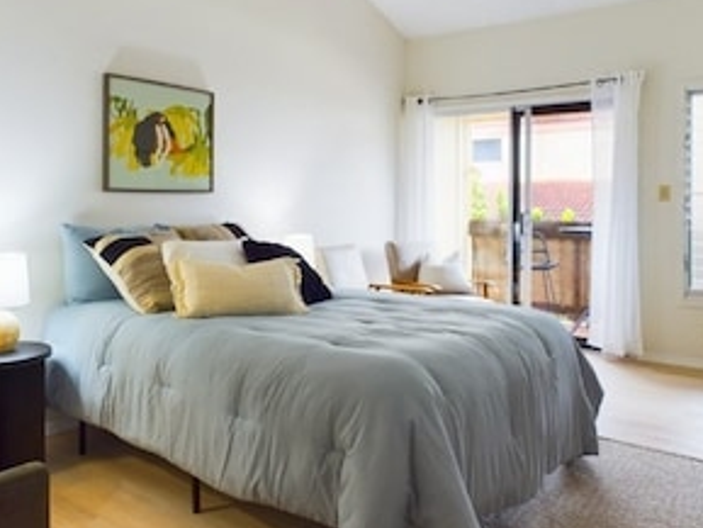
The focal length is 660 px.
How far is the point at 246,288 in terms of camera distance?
9.20ft

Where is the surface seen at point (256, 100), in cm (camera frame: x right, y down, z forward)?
(-64, -109, 421)

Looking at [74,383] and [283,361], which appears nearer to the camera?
[283,361]

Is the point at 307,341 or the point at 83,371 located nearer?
the point at 307,341

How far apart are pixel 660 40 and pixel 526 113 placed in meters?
1.04

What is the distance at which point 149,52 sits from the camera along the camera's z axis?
3485 mm

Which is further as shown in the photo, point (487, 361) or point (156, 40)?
point (156, 40)

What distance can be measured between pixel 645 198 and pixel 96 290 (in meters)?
3.80

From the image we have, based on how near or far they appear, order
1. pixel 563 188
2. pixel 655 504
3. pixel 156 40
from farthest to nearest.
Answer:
pixel 563 188
pixel 156 40
pixel 655 504

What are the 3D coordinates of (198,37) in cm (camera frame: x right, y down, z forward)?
(-93, -137, 376)

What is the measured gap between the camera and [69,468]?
2.86 meters

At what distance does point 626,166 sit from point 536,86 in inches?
37.0

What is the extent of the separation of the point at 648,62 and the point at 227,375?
4.01 meters

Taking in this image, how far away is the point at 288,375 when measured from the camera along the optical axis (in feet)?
6.85

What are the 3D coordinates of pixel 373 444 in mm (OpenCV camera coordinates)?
(46, 477, 1859)

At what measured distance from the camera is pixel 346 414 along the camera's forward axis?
1936 millimetres

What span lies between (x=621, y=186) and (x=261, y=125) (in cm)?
257

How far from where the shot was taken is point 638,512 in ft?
8.66

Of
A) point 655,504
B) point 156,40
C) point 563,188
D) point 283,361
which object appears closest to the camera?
point 283,361

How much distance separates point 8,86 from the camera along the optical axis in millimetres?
2863

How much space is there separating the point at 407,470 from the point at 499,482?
52 centimetres

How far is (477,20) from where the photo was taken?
530 cm

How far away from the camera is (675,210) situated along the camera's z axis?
479cm
